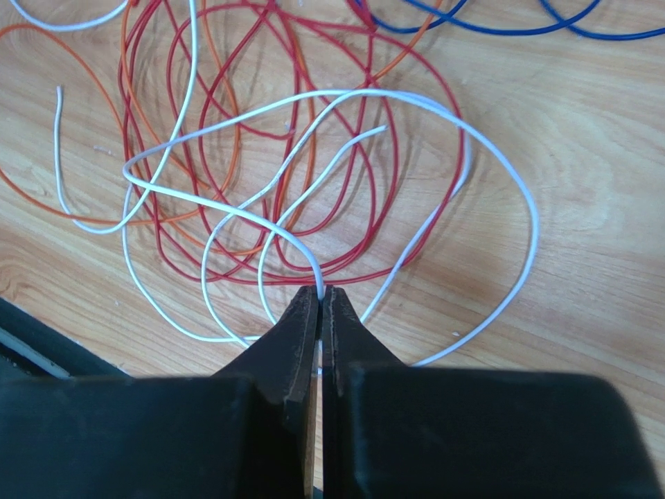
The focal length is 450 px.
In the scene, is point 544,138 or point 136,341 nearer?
point 544,138

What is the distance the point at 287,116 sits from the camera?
7.80 inches

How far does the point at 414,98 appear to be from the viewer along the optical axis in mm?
174

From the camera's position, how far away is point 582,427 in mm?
32

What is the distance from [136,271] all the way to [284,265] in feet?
0.297

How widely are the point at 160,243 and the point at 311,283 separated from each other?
0.264 feet

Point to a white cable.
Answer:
(533, 213)

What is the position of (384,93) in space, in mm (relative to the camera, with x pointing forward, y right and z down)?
(173, 20, -60)

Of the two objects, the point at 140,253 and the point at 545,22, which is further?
the point at 140,253

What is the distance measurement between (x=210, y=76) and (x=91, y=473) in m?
0.207

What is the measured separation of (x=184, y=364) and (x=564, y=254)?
190 millimetres

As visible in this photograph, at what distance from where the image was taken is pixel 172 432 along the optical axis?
31 mm

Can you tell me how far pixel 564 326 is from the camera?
0.172 m

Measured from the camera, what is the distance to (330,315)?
0.372 ft

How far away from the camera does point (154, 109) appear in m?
0.221

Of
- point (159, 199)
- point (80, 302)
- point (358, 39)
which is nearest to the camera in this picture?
point (358, 39)

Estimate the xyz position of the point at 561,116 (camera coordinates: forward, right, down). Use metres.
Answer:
(0.163, 0.083, -0.048)

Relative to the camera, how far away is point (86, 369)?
273 millimetres
